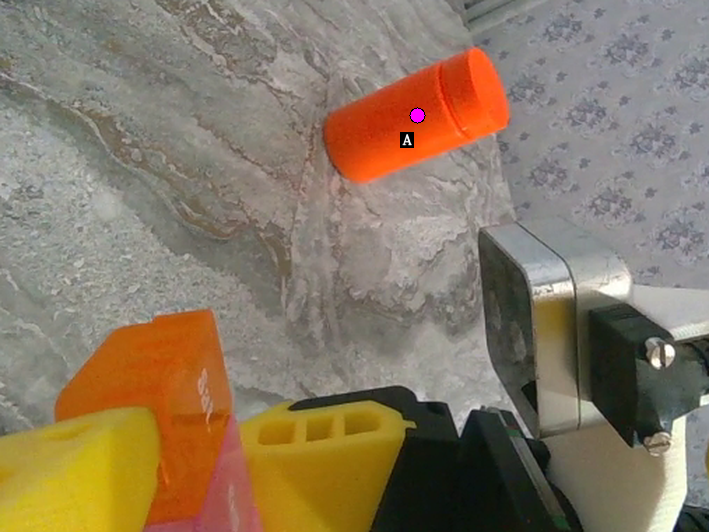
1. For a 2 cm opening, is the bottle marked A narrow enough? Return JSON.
{"value": false}
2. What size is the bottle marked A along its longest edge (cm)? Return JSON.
{"value_cm": 11.9}
